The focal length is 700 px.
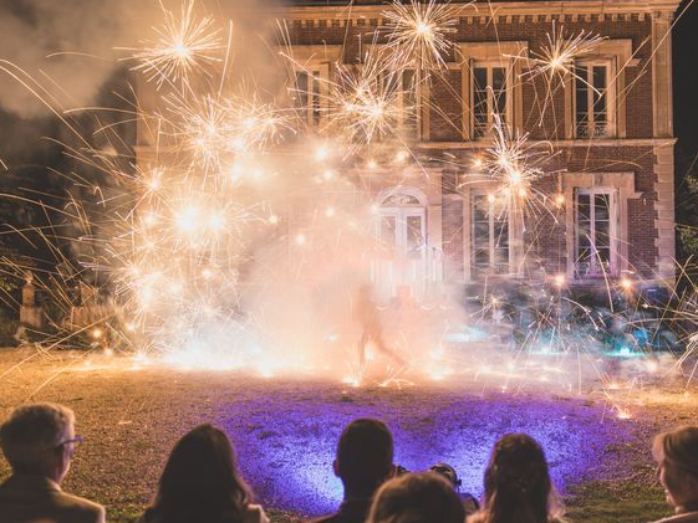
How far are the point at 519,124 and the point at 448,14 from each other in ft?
10.7

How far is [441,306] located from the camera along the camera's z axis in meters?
15.8

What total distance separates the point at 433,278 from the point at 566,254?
10.7 ft

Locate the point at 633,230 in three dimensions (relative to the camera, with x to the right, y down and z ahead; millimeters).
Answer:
(6866, -749, 16648)

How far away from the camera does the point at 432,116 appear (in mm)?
16977

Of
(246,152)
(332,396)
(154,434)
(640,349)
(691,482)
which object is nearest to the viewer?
(691,482)

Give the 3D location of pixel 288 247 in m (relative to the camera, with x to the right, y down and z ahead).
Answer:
(-1.45, -0.33, 16.59)

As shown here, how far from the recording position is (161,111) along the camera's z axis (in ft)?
56.7

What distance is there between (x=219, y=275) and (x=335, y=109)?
16.4 ft

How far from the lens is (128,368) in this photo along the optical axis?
1142 cm

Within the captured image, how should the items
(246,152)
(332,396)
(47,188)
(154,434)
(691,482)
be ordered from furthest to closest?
(47,188) > (246,152) > (332,396) > (154,434) > (691,482)

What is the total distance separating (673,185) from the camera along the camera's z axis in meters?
17.1

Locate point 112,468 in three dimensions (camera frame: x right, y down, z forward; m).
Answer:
(-1.90, 1.67, 5.65)

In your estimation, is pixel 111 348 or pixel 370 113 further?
pixel 370 113

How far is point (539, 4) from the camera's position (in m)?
16.3

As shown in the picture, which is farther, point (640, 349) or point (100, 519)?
point (640, 349)

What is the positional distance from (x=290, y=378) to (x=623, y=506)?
6.04 metres

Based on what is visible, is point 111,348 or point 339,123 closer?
point 111,348

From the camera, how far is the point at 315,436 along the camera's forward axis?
6.52 m

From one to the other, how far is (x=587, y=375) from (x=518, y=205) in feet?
24.4

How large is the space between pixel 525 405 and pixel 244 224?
10.3 meters

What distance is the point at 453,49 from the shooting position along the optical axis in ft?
55.3

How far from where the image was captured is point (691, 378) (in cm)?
1028
